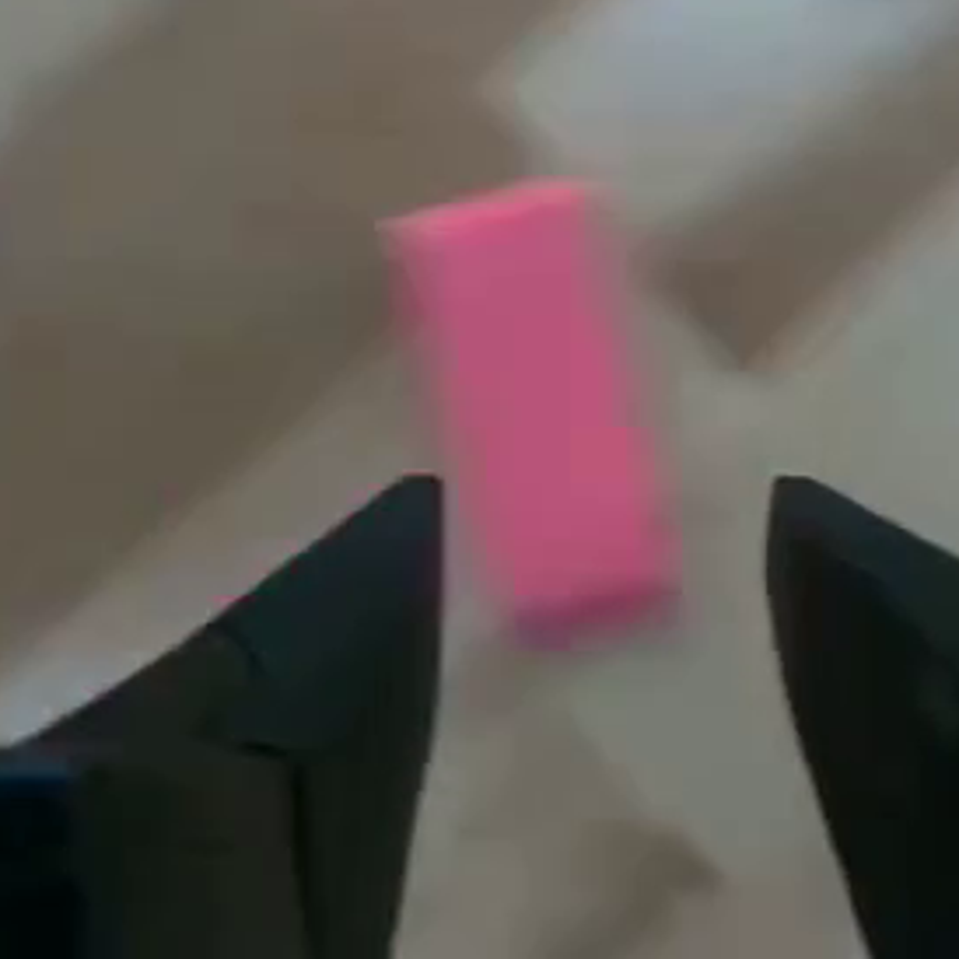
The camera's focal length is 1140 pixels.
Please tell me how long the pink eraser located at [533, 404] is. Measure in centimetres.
5.2
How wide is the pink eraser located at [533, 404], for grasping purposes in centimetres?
2.3
